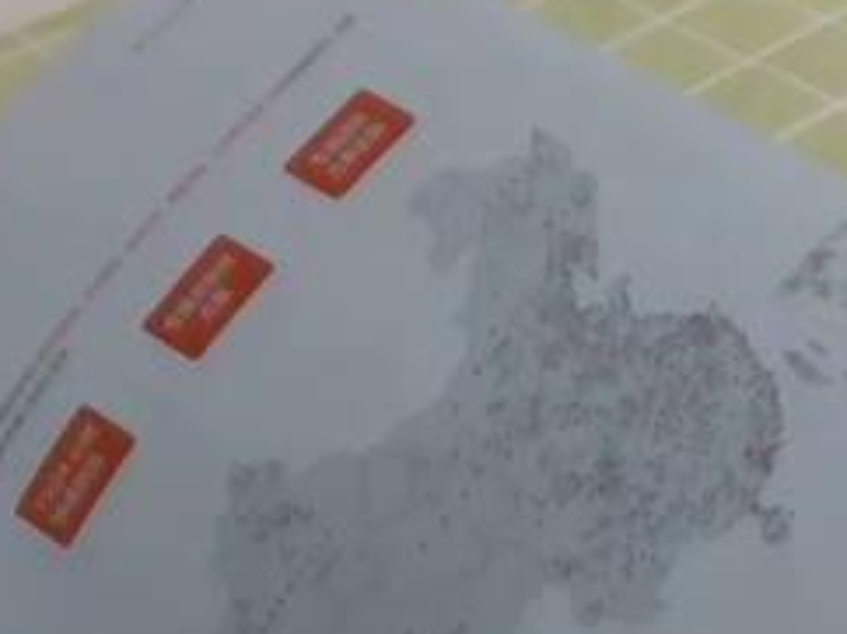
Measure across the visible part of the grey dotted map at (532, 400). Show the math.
Physical size ~ 12.9 cm
Endpoints: (220, 535), (725, 318)
Size in the image = sqrt((725 - 220)**2 + (535 - 318)**2) = 550 px
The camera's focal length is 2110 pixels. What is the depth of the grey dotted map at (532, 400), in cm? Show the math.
Distance = focal length * physical size / size in the image = 2110 * 12.9 / 550 = 49.5 cm
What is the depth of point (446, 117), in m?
0.530
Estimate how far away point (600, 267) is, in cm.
50.1
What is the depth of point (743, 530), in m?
0.464
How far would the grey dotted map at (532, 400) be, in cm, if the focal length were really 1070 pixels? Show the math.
Distance = focal length * physical size / size in the image = 1070 * 12.9 / 550 = 25.1 cm
